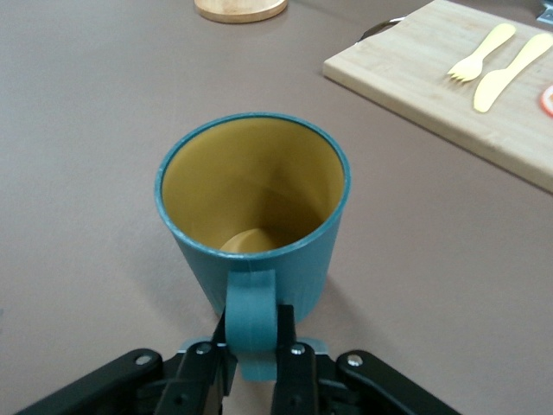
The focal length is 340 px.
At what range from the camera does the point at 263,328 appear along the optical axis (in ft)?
0.364

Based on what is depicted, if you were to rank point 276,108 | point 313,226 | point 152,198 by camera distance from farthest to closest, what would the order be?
1. point 276,108
2. point 152,198
3. point 313,226

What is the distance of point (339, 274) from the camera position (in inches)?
8.90

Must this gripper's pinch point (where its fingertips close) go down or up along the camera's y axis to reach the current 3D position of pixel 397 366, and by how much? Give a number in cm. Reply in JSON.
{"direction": "down", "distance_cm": 2.6}

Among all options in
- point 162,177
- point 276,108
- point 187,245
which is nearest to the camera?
point 187,245

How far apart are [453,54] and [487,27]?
88mm

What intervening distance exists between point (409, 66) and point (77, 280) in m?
0.365

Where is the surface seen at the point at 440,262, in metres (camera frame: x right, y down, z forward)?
(0.111, 0.035, 0.230)

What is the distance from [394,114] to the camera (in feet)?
1.085

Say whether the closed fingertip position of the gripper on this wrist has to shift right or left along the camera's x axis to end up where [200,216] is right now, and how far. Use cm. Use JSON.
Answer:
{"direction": "left", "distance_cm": 3.2}

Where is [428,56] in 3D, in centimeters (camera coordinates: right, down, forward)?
(16.4, -17.0, 36.6)

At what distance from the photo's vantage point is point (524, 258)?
0.755 feet

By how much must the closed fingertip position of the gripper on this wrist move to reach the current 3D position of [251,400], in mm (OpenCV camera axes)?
(-5, 41, 17)

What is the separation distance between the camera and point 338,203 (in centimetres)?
13.1

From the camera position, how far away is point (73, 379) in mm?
189

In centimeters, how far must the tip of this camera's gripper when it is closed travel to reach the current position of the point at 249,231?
7.4

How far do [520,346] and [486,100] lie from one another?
22.3 centimetres

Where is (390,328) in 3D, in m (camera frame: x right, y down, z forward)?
(0.068, 0.072, 0.203)

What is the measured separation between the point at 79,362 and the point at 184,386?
5.59 inches

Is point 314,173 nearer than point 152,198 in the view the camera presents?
Yes

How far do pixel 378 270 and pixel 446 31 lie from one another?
33.8cm

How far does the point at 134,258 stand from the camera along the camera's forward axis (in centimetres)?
23.7

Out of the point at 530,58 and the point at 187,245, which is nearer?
the point at 187,245

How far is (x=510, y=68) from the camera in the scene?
1.118ft

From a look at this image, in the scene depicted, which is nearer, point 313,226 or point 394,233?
point 313,226

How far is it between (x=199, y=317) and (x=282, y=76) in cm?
28.1

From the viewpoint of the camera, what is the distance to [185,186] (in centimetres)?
15.8
